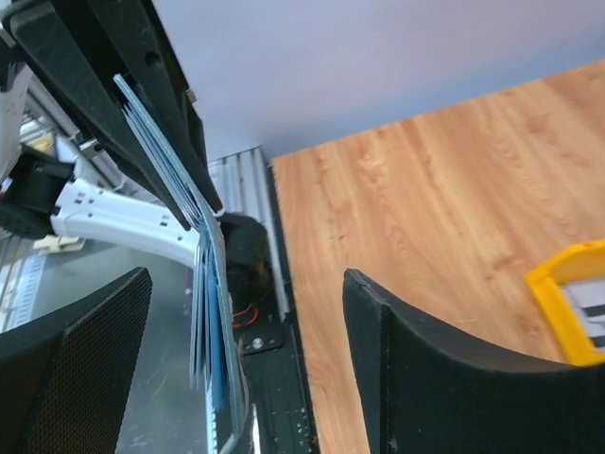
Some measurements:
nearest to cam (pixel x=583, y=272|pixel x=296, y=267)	Pixel x=583, y=272
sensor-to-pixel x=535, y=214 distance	59.3 centimeters
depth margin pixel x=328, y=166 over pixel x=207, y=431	22.0 centimeters
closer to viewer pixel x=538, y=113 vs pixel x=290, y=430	Pixel x=290, y=430
